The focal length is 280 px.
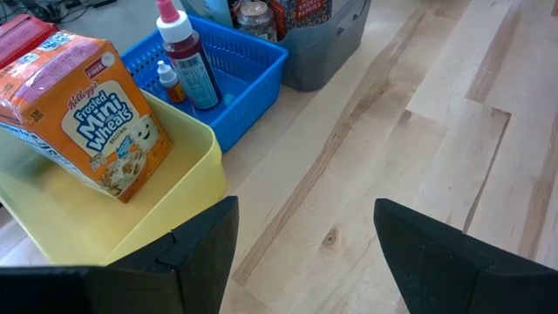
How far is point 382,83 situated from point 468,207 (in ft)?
0.498

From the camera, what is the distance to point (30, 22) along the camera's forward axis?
0.648 feet

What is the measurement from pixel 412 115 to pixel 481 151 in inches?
2.64

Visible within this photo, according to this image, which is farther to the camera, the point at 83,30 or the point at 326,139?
the point at 83,30

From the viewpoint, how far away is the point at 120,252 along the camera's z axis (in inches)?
6.66

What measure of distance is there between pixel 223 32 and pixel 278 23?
0.207 ft

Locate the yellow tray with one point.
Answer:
[175, 187]

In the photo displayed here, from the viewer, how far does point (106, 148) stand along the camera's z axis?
21.4 cm

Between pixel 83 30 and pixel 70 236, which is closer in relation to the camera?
pixel 70 236

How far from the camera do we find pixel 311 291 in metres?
0.202

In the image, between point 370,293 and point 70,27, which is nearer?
point 370,293

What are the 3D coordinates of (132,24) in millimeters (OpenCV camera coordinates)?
(-1053, -953, 1983)

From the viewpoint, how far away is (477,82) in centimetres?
29.3

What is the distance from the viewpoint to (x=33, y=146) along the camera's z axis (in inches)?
7.62

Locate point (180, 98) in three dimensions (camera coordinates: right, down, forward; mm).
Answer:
(-112, -68, 314)

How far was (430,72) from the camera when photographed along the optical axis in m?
0.307

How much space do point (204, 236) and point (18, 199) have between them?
9.62 inches

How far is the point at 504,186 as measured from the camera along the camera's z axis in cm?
23.0
